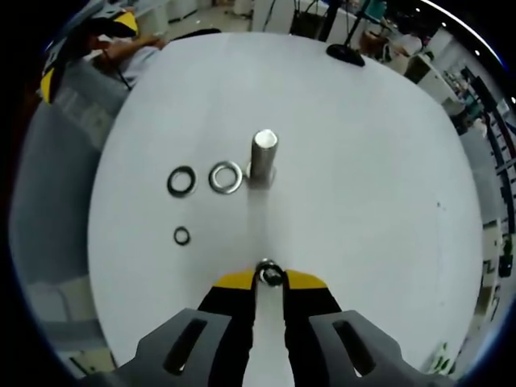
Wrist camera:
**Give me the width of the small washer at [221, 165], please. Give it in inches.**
1.4 inches

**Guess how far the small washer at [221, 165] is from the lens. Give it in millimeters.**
175 millimeters

